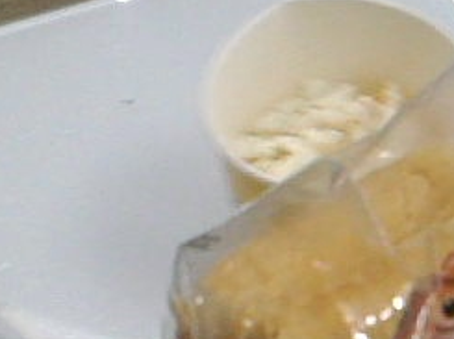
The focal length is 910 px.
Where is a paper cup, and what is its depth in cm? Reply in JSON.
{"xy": [360, 41], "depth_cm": 44.6}
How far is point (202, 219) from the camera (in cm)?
57.9
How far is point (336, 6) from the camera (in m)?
0.45
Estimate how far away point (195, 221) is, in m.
0.58
